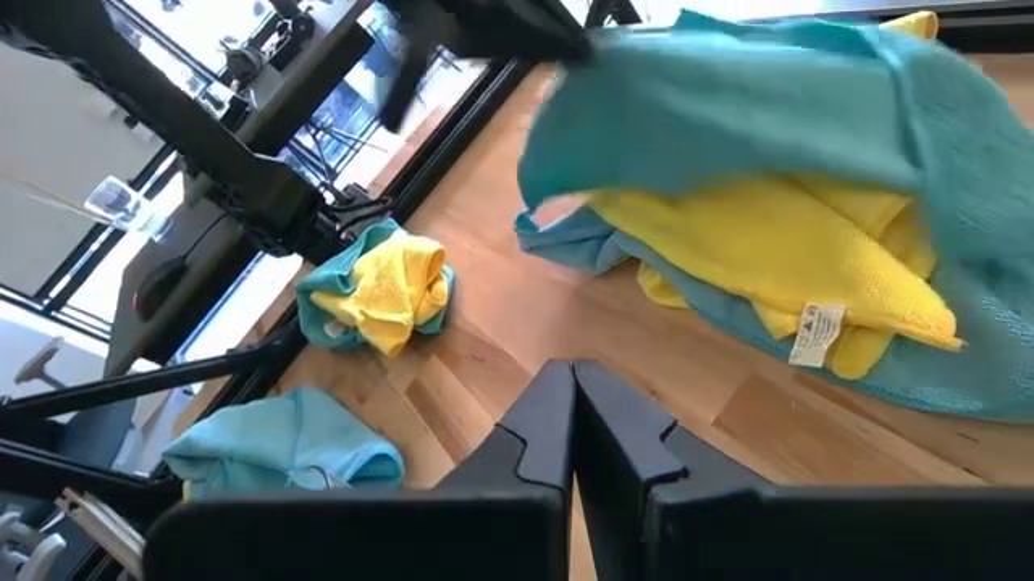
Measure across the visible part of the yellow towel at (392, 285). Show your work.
True size ≈ 10.8 cm
Edges: (352, 325), (435, 243)
Size in the image = √((435 − 352)² + (325 − 243)²) = 117 px
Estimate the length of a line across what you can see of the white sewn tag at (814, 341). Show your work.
True size ≈ 3.0 cm
Edges: (808, 365), (825, 306)
Size in the image = √((825 − 808)² + (365 − 306)²) = 61 px
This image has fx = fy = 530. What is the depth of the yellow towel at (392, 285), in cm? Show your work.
Depth = focal length × true size ÷ size in the image = 530 × 10.8 ÷ 117 = 48.9 cm
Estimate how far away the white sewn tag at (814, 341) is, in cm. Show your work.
Depth = focal length × true size ÷ size in the image = 530 × 3.0 ÷ 61 = 26.1 cm
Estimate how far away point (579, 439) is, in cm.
9.0
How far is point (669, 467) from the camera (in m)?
0.063
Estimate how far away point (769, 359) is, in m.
0.291
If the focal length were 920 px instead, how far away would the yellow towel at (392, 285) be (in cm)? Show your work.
Depth = focal length × true size ÷ size in the image = 920 × 10.8 ÷ 117 = 84.9 cm
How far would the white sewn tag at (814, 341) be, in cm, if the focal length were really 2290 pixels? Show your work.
Depth = focal length × true size ÷ size in the image = 2290 × 3.0 ÷ 61 = 112.6 cm
